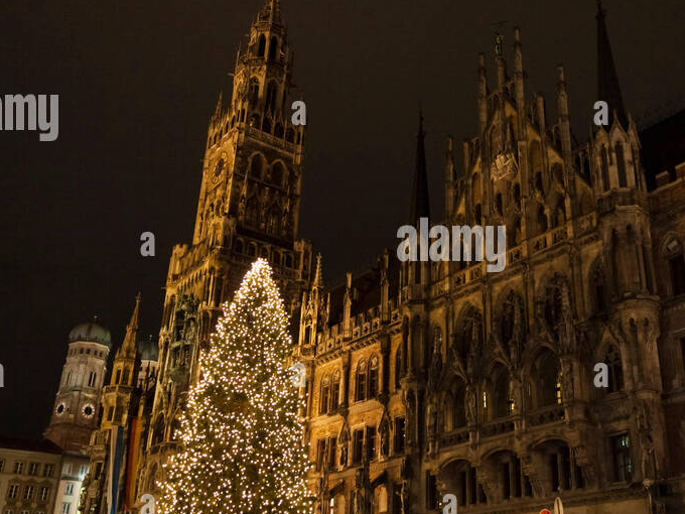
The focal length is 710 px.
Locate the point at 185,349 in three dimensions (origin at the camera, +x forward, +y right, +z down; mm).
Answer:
(63623, -13309, 8077)

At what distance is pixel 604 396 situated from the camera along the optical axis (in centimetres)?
2736

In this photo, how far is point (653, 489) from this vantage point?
2415 cm

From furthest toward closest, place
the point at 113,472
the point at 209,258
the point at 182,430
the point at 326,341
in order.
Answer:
the point at 209,258 → the point at 113,472 → the point at 326,341 → the point at 182,430

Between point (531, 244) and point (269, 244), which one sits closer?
point (531, 244)

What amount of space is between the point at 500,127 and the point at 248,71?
4590cm

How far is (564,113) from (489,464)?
17152mm

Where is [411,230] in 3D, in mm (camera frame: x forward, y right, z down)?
(41150, 4080, -1543)

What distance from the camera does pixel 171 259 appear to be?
2902 inches

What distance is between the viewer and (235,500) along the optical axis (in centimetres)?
2542

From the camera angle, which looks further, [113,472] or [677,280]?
[113,472]

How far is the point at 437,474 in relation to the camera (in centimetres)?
3336

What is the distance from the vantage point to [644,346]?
26513 mm

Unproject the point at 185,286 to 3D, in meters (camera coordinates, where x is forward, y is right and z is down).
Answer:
(68.01, -14.14, 2.84)

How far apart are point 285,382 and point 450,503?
1072 centimetres

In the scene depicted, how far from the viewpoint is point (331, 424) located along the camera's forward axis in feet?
143

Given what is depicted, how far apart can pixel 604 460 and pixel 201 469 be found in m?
15.4

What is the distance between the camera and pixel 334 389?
44.6 meters

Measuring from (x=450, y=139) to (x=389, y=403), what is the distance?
1531cm

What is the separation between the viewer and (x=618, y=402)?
26.6 meters

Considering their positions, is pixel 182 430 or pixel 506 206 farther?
pixel 506 206

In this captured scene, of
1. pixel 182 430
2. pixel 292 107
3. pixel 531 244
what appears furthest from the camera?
pixel 292 107

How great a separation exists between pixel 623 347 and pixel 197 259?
1890 inches
